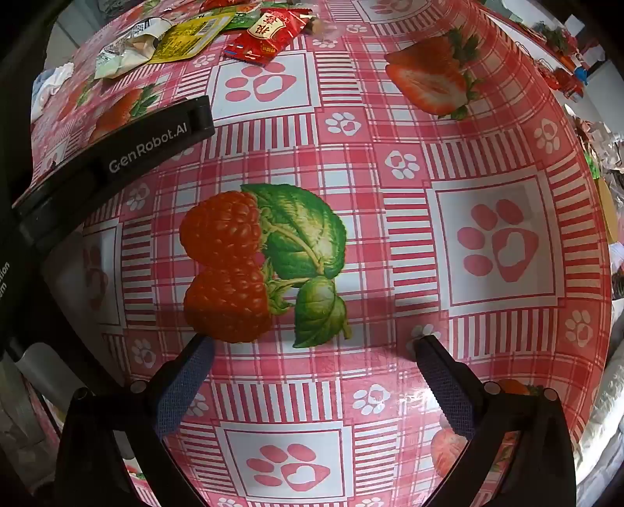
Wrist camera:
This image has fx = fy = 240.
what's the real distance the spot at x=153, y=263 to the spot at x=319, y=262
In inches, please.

3.1

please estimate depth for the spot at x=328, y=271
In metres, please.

0.097

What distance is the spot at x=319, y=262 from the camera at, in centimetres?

9.7

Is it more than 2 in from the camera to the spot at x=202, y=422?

yep

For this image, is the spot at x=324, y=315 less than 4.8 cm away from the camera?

nope

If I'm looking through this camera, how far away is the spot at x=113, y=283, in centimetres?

9.4

